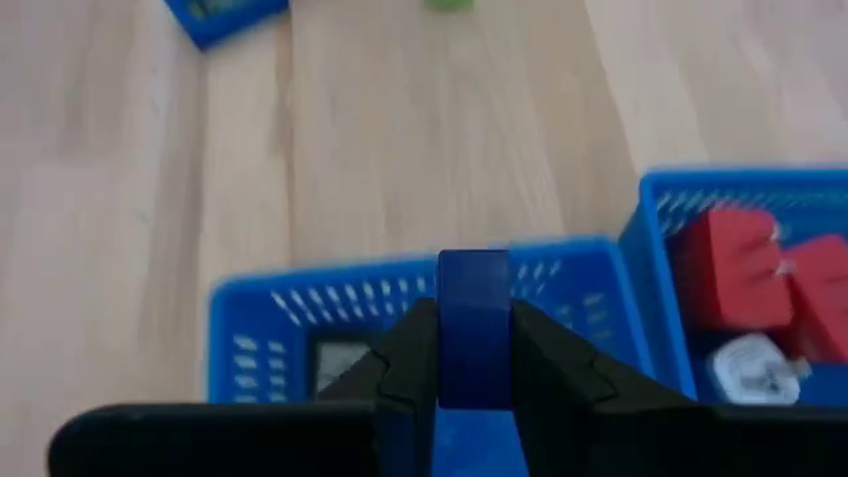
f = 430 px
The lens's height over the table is 0.21 metres.
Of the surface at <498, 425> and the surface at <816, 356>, the surface at <498, 425> is lower.
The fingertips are 0.10 metres off the table.
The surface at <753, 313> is 0.06 metres above the table.
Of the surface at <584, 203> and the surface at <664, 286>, the surface at <664, 286> is higher.
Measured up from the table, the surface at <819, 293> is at 0.06 metres.
